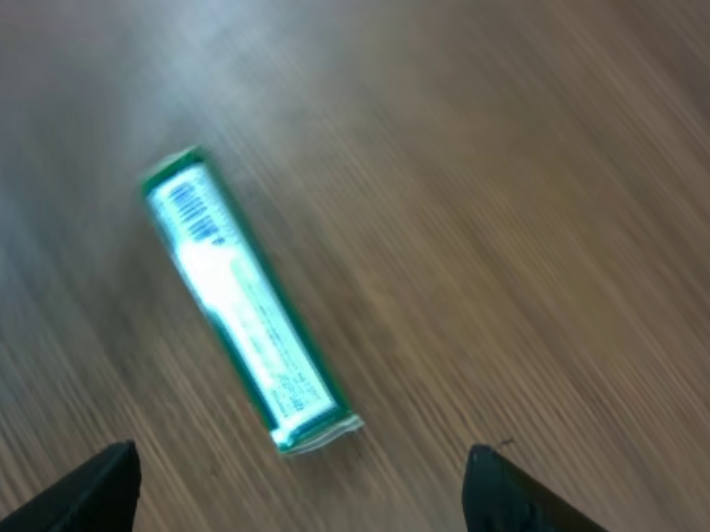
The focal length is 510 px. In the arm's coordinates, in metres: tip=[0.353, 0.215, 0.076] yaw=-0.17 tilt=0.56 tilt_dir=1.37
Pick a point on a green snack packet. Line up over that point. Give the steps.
Green snack packet: pixel (307, 414)
Spot straight below the gripper: (297, 429)
Offset right in the picture ~ 0.003 m
Offset up in the picture ~ 0.004 m
Picture right, in the arm's axes = (cos(yaw), sin(yaw)) = (cos(-0.17), sin(-0.17)) = (0.986, -0.169)
Picture up, in the arm's axes = (-sin(yaw), cos(yaw)) = (0.169, 0.986)
Move = offset right * picture right + offset up * picture up = 0.003 * (0.986, -0.169) + 0.004 * (0.169, 0.986) = (0.004, 0.003) m
Target = tip + move = (0.353, 0.215) + (0.004, 0.003) = (0.357, 0.218) m
Length of the move = sqrt(0.004**2 + 0.003**2) = 0.005 m
Lined up already (within 0.02 m)? 0.005 < 0.02, so yes
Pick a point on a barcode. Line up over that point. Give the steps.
Barcode: pixel (199, 222)
Spot straight below the gripper: (297, 429)
Offset right in the picture ~ -0.029 m
Offset up in the picture ~ 0.059 m
Picture right, in the arm's axes = (cos(yaw), sin(yaw)) = (cos(-0.17), sin(-0.17)) = (0.986, -0.169)
Picture up, in the arm's axes = (-sin(yaw), cos(yaw)) = (0.169, 0.986)
Move = offset right * picture right + offset up * picture up = -0.029 * (0.986, -0.169) + 0.059 * (0.169, 0.986) = (-0.019, 0.063) m
Target = tip + move = (0.353, 0.215) + (-0.019, 0.063) = (0.334, 0.278) m
Length of the move = sqrt((-0.019)**2 + 0.063**2) = 0.066 m
Lined up already (within 0.02 m)? 0.066 >= 0.02, so no
